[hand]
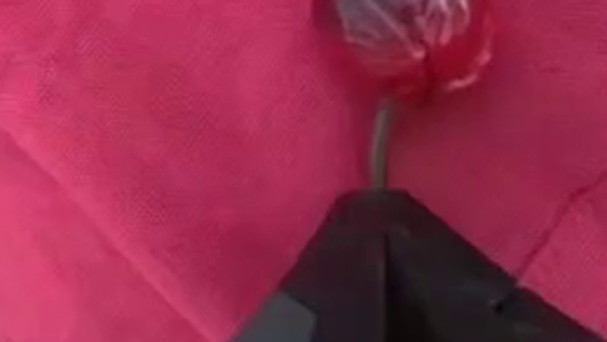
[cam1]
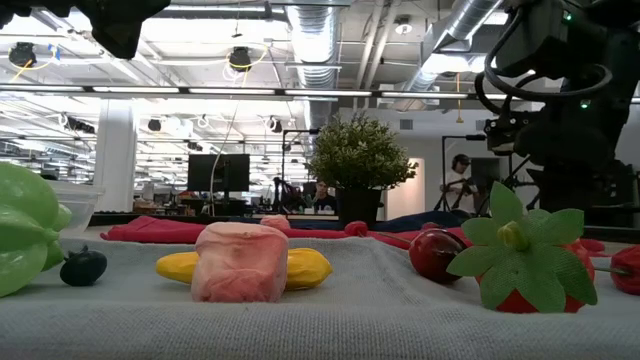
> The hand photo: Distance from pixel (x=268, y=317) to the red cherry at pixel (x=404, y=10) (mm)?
41
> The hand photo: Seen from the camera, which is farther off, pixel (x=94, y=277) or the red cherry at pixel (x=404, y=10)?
pixel (x=94, y=277)
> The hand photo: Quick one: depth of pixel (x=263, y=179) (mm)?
102
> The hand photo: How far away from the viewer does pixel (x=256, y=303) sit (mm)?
106
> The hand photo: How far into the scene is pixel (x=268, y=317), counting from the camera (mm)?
70
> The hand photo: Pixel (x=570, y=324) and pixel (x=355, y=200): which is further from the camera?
pixel (x=355, y=200)
